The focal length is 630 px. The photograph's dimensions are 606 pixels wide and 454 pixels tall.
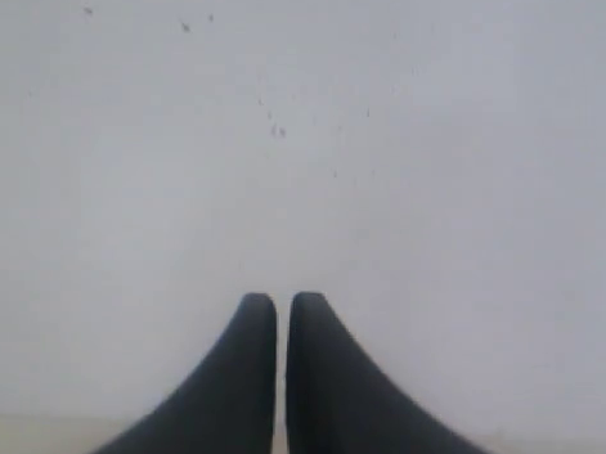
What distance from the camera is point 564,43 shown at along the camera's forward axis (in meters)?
0.655

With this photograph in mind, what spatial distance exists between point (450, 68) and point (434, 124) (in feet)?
0.193

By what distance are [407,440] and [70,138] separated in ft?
2.053

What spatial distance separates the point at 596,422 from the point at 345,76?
20.03 inches

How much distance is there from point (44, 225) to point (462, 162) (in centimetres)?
44.6

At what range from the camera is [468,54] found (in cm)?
65.2

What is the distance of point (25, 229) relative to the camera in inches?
25.51

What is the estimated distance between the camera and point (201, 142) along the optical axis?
652mm

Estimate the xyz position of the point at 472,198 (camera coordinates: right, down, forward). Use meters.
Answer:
(0.186, -0.031, 0.702)

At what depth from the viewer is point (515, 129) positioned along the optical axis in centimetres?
68.2

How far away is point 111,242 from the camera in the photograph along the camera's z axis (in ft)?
2.172

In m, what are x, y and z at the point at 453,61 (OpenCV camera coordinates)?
(0.155, -0.171, 0.654)

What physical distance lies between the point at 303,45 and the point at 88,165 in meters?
0.251

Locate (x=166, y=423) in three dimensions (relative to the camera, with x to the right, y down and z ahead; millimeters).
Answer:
(-15, 22, 73)

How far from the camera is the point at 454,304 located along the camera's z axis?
0.731m

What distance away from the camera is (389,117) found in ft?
2.188

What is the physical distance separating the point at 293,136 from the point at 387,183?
0.115m

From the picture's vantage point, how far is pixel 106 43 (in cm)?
61.4
